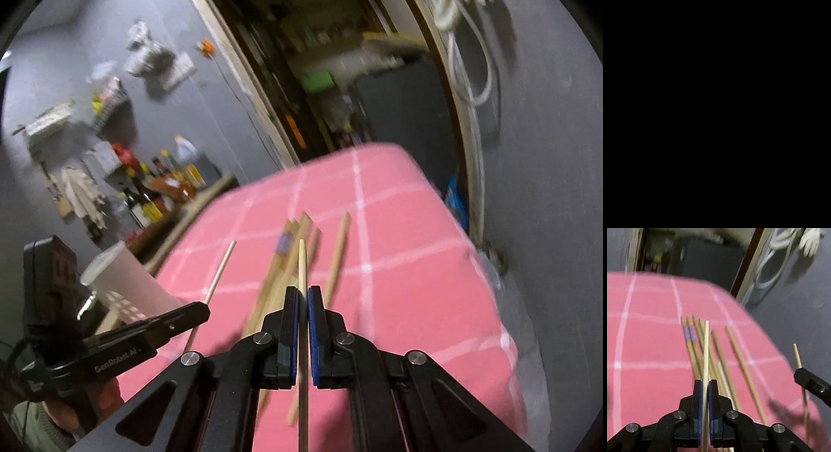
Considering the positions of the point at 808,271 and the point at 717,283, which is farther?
the point at 717,283

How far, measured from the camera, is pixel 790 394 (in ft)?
0.754

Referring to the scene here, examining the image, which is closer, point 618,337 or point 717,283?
point 618,337

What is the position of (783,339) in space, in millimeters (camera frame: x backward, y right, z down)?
(-844, 383, -5)

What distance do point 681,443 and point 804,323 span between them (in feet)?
2.697

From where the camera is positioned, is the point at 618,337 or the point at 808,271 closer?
the point at 618,337

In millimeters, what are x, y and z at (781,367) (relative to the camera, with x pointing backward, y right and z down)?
(-281, 126, 54)

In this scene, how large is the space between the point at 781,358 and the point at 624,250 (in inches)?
30.34

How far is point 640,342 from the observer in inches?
7.84

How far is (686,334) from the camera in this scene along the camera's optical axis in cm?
25.0

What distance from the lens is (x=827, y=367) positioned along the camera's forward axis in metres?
0.586

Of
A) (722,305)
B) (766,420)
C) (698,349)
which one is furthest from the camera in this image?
(722,305)

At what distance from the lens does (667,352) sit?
209 mm

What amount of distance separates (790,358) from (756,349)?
60.5cm

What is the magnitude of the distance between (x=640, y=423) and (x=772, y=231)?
1.038 m

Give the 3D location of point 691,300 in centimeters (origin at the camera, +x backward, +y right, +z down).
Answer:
(-34.1, -6.2, -9.1)

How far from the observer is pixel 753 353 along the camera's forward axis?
285 mm

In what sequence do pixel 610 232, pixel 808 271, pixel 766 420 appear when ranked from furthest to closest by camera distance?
pixel 808 271 → pixel 610 232 → pixel 766 420

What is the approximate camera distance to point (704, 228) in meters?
0.992

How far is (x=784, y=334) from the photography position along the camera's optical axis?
833mm

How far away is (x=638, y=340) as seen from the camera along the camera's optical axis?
0.653ft

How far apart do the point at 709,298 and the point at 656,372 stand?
258mm

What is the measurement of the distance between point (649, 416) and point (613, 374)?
70 mm
